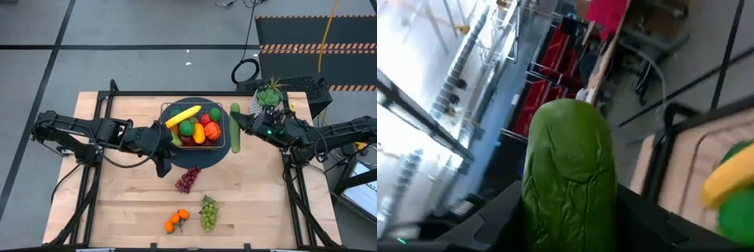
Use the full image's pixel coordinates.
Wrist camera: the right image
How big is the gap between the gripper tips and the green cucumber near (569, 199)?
2.9 cm

